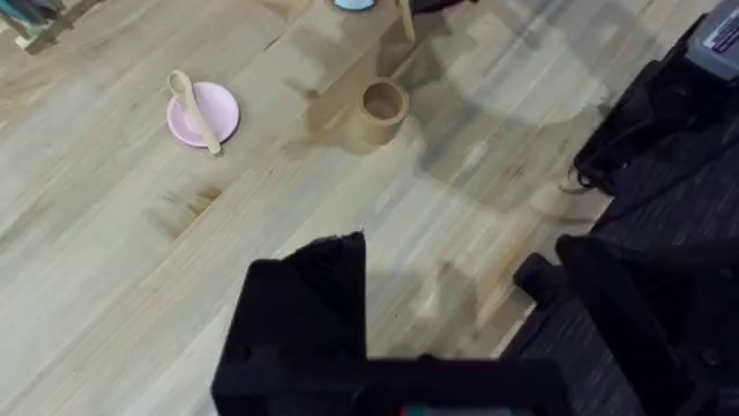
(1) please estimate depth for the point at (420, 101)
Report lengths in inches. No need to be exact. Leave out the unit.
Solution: 21
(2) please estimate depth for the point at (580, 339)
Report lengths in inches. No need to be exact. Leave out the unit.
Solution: 51
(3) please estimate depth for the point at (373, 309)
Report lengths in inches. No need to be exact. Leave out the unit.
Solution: 18
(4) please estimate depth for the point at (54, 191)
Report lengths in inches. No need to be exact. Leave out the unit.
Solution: 18
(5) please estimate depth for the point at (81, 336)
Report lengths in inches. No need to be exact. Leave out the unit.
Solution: 17
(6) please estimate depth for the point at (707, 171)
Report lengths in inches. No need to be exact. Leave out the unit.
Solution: 55
